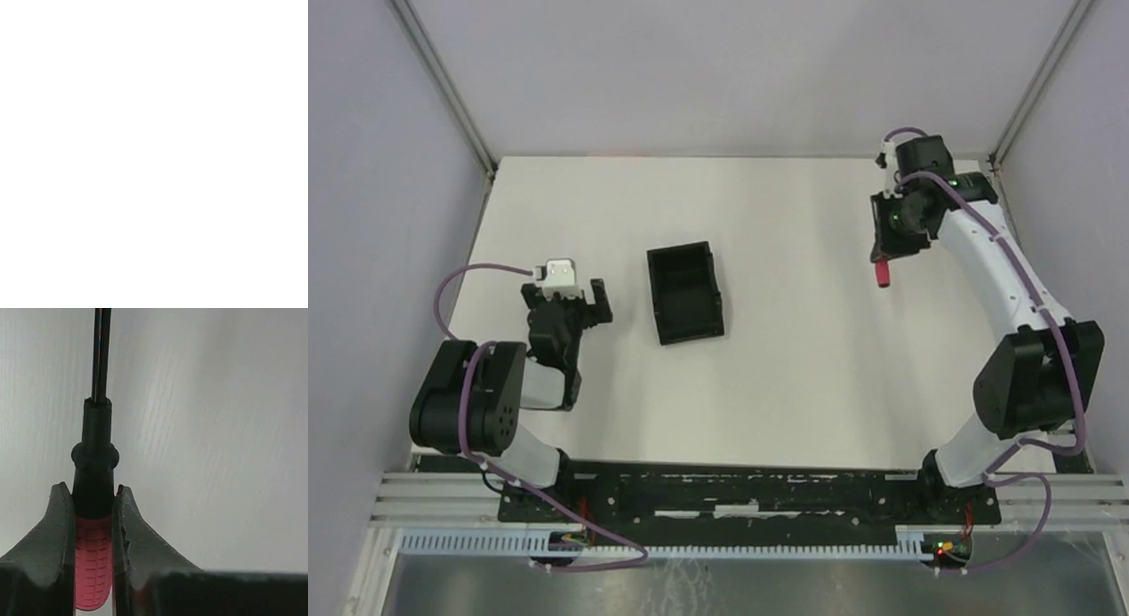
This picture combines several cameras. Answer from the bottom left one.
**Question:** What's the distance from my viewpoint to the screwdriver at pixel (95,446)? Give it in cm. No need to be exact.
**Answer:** 13

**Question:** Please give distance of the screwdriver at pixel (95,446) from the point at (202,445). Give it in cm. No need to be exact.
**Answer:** 21

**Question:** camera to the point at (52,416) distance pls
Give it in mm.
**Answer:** 308

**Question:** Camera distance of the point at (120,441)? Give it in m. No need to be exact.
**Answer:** 0.32

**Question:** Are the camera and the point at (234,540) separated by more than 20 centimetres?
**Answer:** Yes

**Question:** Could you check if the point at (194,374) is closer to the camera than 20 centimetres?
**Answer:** No

